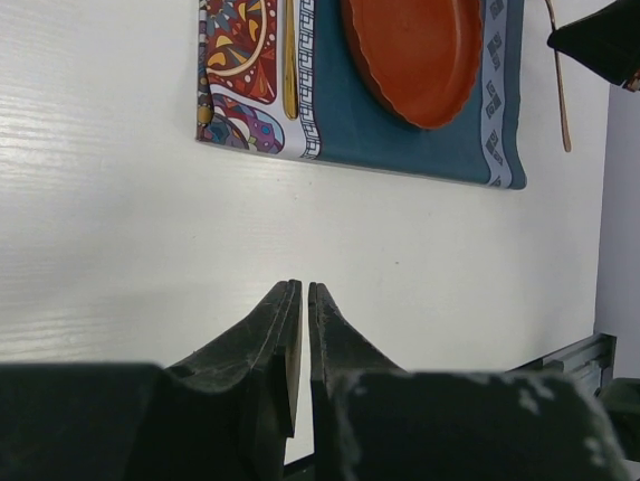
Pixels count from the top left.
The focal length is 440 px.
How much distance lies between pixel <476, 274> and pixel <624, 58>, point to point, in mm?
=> 236 mm
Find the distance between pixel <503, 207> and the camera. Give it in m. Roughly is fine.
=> 0.50 m
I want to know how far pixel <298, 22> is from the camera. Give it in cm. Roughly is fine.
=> 29 cm
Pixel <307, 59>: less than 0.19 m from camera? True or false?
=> false
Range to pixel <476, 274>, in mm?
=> 474 mm
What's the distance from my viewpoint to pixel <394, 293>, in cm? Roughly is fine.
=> 39 cm
